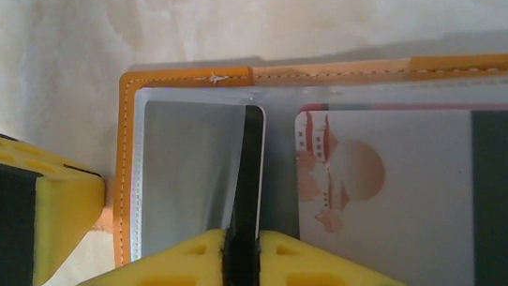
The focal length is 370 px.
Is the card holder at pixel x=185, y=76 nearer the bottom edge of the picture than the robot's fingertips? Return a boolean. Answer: False.
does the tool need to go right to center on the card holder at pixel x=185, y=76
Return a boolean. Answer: False
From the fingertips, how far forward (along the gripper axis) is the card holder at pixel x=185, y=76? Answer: 4.3 cm.
